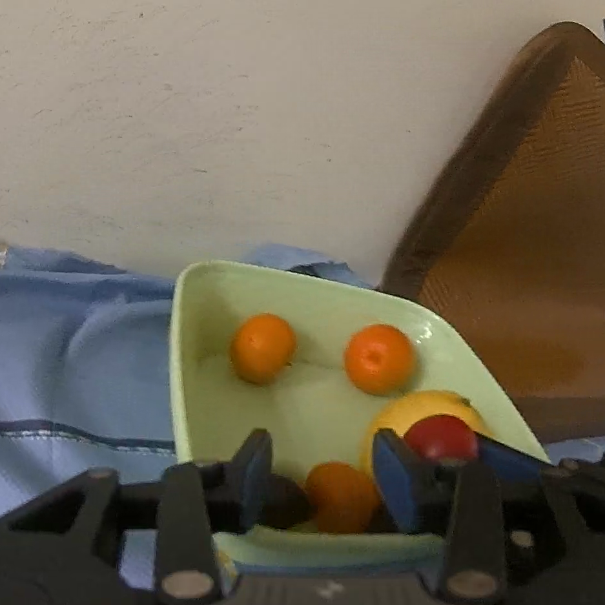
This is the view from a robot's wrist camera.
I'm wondering how far the large yellow fruit seen at (401,414) is from the orange seen at (261,349).
8.0 cm

I'm trying to figure out if the green bowl seen at (316,414) or the large yellow fruit seen at (401,414) is closer to the camera. Which?
The large yellow fruit

I'm curious how wide the orange seen at (261,349) is.
3.7 cm

